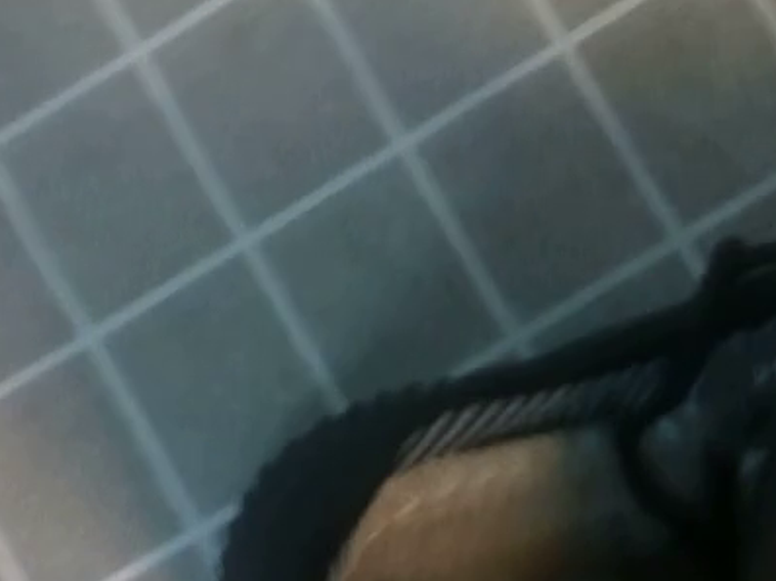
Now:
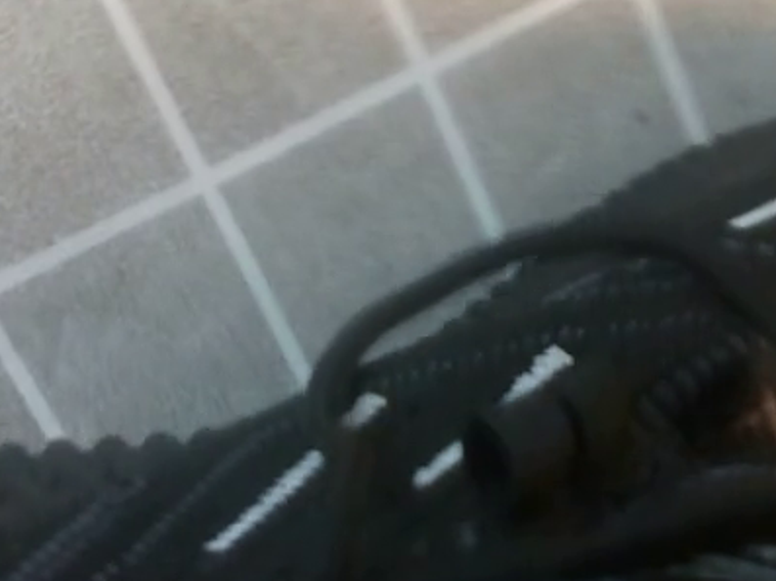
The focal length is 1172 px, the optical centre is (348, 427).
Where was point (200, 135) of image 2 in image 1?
[684, 205]
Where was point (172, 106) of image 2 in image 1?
[663, 187]
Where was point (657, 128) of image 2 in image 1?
out of view
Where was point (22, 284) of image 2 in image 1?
[562, 322]
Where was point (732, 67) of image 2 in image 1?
out of view
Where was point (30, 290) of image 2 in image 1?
[567, 326]
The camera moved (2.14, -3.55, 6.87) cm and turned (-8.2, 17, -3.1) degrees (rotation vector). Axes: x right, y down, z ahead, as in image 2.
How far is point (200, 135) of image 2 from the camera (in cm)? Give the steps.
In image 1: (684, 205)
Lens distortion: small
Corrected for the turn = (684, 205) rotated by (8.2, -17, 3.1) degrees = (348, 47)
Shift in x = 348 - 200 = 148 px
Pixels from centre = 348 - 348 = 0 px
Depth = (focal length × move right - pixels from centre × move ahead) / shift = (1172 × 2.14 - 0 × 6.87) / 148 = (2508.08 - 0) / 148 = 2508.08 / 148 = 16.9 cm
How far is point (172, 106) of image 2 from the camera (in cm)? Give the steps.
In image 1: (663, 187)
Lens distortion: small
Corrected for the turn = (663, 187) rotated by (8.2, -17, 3.1) degrees = (330, 25)
Shift in x = 330 - 172 = 158 px
Pixels from centre = 330 - 348 = -18 px
Depth = (focal length × move right - pixels from centre × move ahead) / shift = (1172 × 2.14 - (-18) × 6.87) / 158 = (2508.08 - (-123.66)) / 158 = 2631.74 / 158 = 16.7 cm
